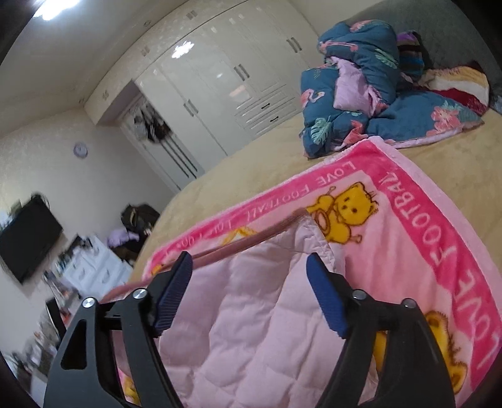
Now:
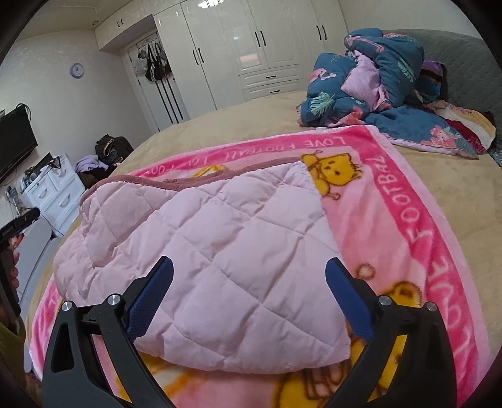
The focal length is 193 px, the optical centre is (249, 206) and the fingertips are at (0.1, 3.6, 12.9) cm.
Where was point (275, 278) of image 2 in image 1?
[300, 365]
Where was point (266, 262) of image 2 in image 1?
[291, 355]
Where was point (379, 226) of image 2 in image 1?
[403, 259]
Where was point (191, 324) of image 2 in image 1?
[249, 400]
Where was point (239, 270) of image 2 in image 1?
[274, 363]
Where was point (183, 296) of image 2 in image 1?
[238, 382]
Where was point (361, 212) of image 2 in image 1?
[384, 249]
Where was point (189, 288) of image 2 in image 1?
[241, 377]
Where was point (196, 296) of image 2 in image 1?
[248, 381]
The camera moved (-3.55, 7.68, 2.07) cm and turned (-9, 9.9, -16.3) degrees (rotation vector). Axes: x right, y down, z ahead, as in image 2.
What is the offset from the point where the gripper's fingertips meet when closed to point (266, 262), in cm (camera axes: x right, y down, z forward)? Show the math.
Same point in image 1: (291, 355)
Lens distortion: too large to triangulate
Depth ≈ 17.3 cm
Right of the camera ≈ 1.5 cm
Down from the camera ≈ 5.2 cm
From the fingertips = (right, down, depth) − fingertips = (1.5, 5.2, 17.3) − (0.1, 3.6, 12.9) = (1.4, 1.6, 4.4) cm
Would closing now pinch that exact spot? no
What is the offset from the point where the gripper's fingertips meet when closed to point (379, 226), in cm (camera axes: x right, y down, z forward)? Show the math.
Same point in image 1: (403, 259)
Lens distortion: too large to triangulate
Depth ≈ 26.3 cm
Right of the camera ≈ 21.3 cm
Down from the camera ≈ 3.3 cm
From the fingertips = (right, down, depth) − fingertips = (21.3, 3.3, 26.3) − (0.1, 3.6, 12.9) = (21.2, -0.3, 13.4) cm
Would closing now pinch that exact spot? no
